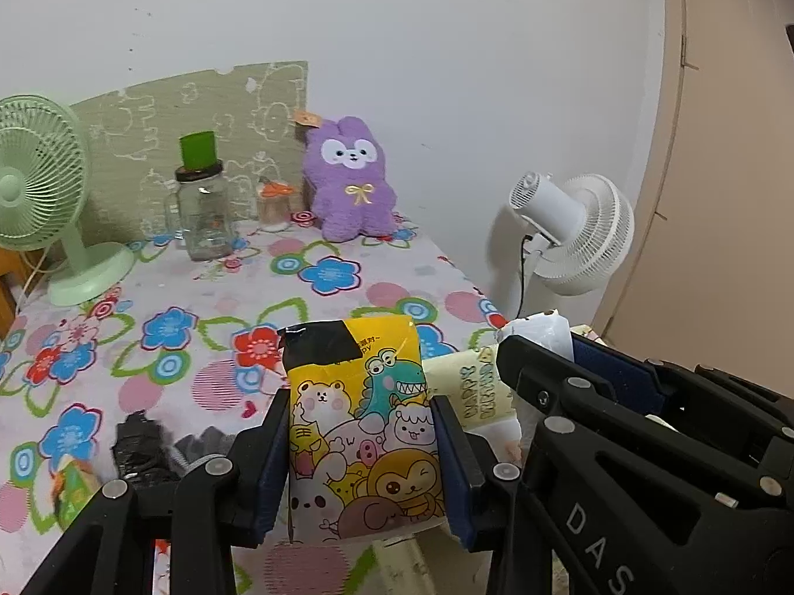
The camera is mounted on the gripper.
<question>Find the true width of the purple plush bunny.</question>
<answer>11.6 cm</answer>
<question>I want the one farther from the camera, the purple plush bunny or the yellow cartoon-printed soft pack.</question>
<answer>the purple plush bunny</answer>
<question>Now find how far the yellow cartoon-printed soft pack at pixel 363,472 is from the purple plush bunny at pixel 344,162.</question>
<answer>50.9 cm</answer>
